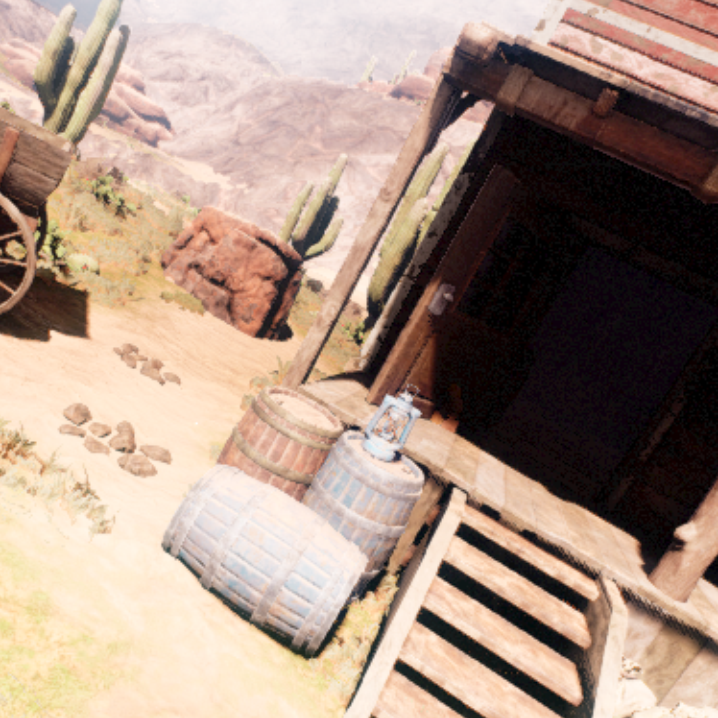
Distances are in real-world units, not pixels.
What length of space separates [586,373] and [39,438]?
478 inches

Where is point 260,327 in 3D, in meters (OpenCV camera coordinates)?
(-1.60, -0.49, 9.71)

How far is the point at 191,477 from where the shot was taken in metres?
4.40

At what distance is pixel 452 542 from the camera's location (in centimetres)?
424

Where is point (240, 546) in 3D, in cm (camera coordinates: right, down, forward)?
(-63, 99, 317)

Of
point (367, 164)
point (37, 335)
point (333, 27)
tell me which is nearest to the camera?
point (37, 335)

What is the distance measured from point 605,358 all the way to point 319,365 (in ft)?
22.3

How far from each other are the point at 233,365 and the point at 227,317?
201 cm

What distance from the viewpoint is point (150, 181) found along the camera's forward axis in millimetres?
33374

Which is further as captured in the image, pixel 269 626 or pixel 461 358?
pixel 461 358

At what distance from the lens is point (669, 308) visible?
1336 centimetres

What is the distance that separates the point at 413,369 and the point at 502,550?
66.3 inches

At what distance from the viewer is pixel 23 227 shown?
4717 millimetres

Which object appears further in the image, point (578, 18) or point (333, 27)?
point (333, 27)

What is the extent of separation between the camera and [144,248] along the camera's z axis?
32.3 ft

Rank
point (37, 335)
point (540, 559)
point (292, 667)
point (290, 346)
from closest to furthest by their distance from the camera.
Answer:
point (292, 667) → point (540, 559) → point (37, 335) → point (290, 346)

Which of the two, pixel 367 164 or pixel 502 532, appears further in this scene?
pixel 367 164

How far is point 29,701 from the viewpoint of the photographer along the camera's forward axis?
2.13 m

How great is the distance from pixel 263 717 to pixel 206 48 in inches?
2749

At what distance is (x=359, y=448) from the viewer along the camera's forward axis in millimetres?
4035

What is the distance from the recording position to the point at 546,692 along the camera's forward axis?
409 centimetres

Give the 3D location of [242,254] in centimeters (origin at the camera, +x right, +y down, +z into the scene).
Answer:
(-181, -160, 938)

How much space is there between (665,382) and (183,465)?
11.8 m
